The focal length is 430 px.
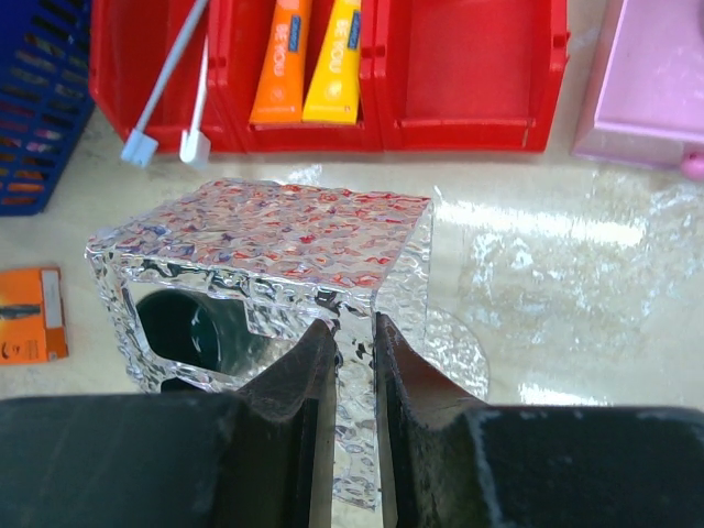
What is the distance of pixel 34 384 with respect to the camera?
47.5cm

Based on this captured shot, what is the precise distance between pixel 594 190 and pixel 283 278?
0.966 ft

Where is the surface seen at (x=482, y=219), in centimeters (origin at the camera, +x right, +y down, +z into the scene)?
(9.9, -4.2, 35.1)

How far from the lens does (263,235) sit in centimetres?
15.1

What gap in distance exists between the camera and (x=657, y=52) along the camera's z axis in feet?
1.031

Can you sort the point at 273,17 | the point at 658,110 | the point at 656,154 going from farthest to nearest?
the point at 273,17
the point at 658,110
the point at 656,154

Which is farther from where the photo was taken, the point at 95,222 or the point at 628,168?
the point at 95,222

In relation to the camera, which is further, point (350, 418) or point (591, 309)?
point (591, 309)

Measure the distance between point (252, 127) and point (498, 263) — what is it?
228 millimetres

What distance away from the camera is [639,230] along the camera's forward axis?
0.322 meters

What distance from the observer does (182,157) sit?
0.354m

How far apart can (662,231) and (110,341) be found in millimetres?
513

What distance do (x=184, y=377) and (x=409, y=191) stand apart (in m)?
0.254

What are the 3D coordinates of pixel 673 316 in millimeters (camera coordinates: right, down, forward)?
(232, 34, 317)

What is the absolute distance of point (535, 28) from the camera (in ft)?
1.031

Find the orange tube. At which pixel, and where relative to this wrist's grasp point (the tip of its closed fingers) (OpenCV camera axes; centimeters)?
(279,61), offset (-6.4, -18.7, 19.7)

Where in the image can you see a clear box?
(275, 226)

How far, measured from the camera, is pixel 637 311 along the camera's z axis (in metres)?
0.323

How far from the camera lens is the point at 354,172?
378mm
